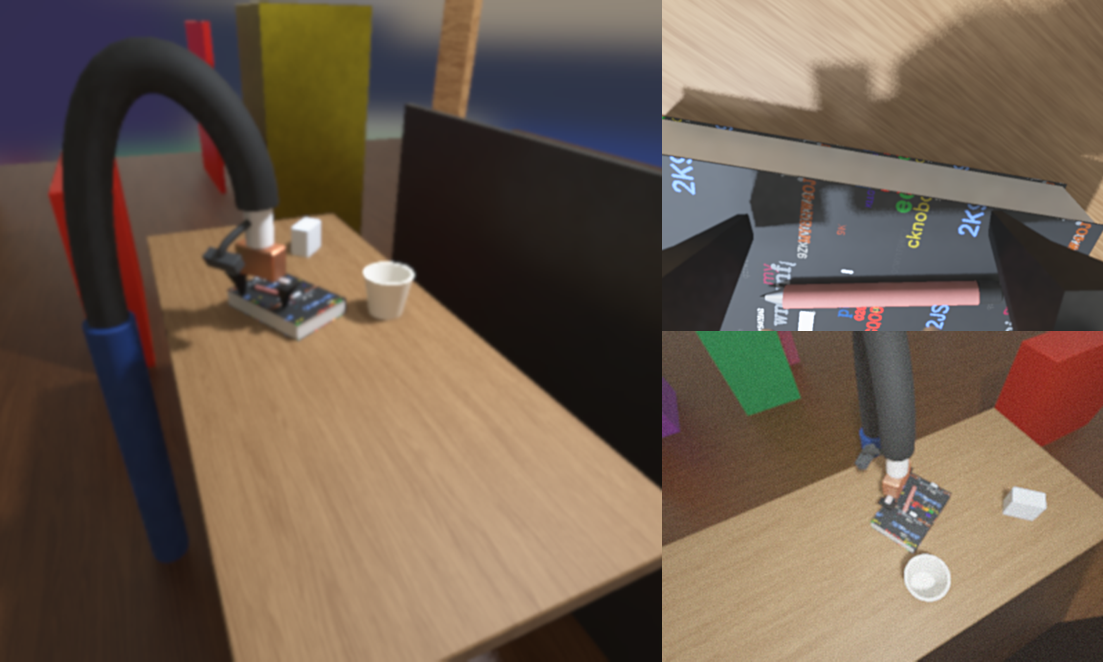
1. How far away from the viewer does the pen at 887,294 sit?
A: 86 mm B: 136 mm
B: 136 mm
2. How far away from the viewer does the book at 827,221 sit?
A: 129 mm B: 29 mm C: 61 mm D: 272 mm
A: 129 mm
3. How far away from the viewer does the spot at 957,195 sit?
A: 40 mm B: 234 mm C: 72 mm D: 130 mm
D: 130 mm
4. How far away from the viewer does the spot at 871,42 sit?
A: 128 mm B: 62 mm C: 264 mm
A: 128 mm
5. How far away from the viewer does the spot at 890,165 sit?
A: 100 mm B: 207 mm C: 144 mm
C: 144 mm
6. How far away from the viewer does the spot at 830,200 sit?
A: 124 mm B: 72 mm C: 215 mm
A: 124 mm
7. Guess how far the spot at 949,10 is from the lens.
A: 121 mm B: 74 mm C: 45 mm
A: 121 mm
